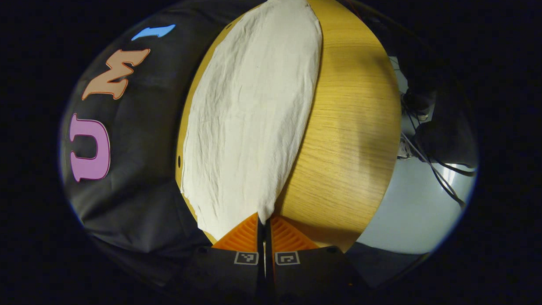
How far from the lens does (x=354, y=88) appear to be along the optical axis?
8.0cm

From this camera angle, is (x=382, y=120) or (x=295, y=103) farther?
(x=295, y=103)

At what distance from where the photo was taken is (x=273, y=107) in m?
0.13

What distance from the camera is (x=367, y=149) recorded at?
0.08m

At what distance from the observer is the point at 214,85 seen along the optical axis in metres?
0.20

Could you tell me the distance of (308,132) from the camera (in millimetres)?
109

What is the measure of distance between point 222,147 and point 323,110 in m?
0.15

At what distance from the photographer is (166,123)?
0.51 m

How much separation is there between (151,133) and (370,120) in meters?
0.71

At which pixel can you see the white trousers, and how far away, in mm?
[249,122], 157 mm

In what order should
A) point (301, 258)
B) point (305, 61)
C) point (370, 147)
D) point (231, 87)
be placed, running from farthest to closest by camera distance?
point (231, 87) > point (305, 61) > point (370, 147) > point (301, 258)

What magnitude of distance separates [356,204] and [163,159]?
0.72 m

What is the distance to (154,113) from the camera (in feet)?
1.46

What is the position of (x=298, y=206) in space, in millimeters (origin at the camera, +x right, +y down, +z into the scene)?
(25, 54, 115)

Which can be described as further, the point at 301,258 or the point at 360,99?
the point at 360,99

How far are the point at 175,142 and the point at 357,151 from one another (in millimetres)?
719

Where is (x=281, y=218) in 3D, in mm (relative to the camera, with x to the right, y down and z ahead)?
(10, 70, 118)

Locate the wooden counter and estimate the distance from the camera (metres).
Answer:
(351, 139), 0.086 metres

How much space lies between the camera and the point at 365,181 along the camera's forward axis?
0.08m
